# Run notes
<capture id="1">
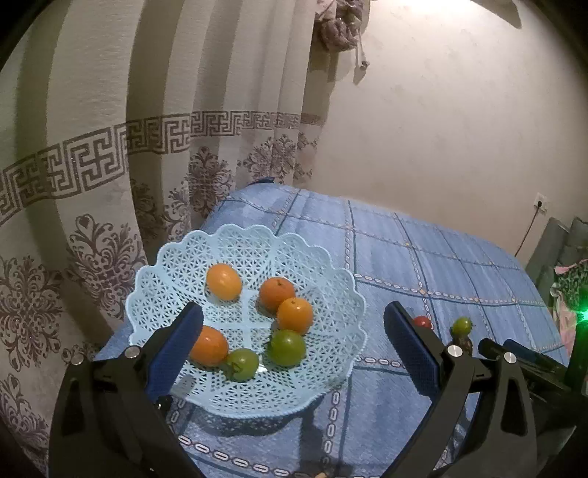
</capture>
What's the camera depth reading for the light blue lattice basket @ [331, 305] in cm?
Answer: 22.8 centimeters
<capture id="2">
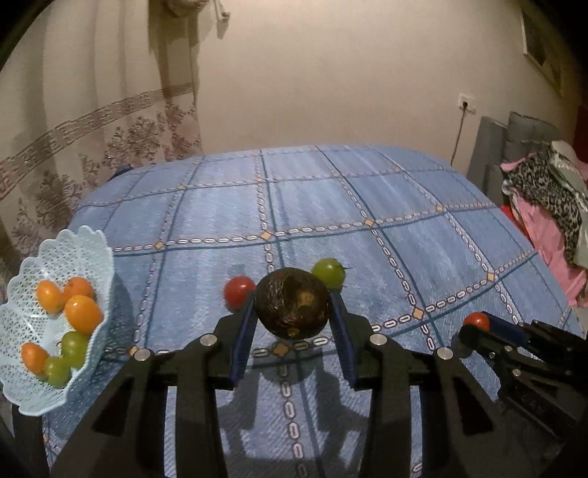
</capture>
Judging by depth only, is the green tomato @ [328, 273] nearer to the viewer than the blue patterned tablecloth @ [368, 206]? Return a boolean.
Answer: true
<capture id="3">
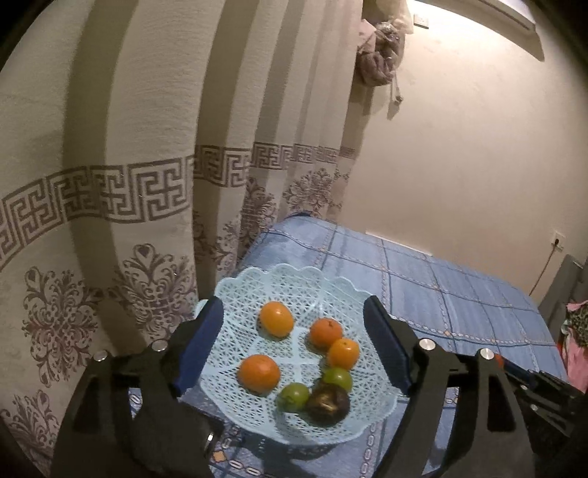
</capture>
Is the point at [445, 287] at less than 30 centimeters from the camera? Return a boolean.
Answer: false
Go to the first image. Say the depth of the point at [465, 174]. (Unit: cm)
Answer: 90.2 centimeters
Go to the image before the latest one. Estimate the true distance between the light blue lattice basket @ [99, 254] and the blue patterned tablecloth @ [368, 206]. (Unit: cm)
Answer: 32.9 centimeters
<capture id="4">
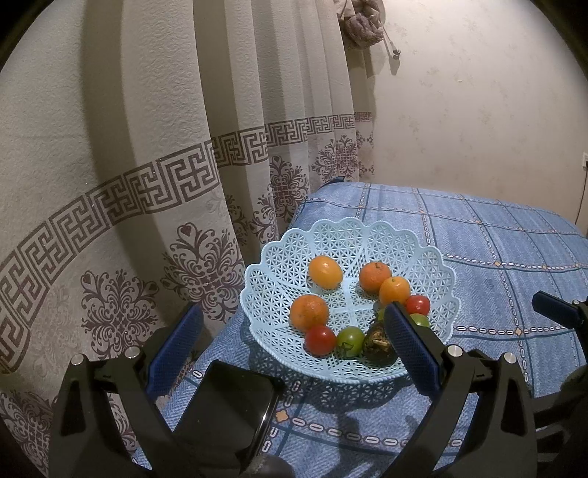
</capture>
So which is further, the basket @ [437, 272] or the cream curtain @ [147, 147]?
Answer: the basket
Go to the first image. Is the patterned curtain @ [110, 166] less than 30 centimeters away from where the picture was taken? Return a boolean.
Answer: true
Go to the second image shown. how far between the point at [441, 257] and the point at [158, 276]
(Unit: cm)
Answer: 31.3 centimeters
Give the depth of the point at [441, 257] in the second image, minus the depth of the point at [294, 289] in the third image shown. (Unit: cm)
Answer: -6.5 centimeters
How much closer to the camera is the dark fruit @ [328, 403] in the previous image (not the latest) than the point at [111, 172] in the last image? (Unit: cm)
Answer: 2.4 centimeters
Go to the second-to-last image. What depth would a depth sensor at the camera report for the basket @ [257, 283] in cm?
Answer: 27.1 centimeters
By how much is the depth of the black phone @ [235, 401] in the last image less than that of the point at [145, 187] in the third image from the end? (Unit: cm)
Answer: 17.5 centimeters
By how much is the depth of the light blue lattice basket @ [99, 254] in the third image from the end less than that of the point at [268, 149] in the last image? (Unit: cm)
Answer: 26.0 centimeters
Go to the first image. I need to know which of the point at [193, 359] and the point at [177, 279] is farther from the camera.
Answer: the point at [177, 279]
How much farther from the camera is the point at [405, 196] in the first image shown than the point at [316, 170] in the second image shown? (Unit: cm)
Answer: 69.1 centimeters
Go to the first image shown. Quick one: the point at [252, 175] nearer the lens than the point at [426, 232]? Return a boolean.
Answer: false
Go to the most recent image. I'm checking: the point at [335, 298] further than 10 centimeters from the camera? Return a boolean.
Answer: true
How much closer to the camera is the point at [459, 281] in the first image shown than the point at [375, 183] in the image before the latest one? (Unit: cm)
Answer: 74.8 centimeters
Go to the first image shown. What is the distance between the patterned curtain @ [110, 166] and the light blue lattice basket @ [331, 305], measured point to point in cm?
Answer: 25.5 centimeters
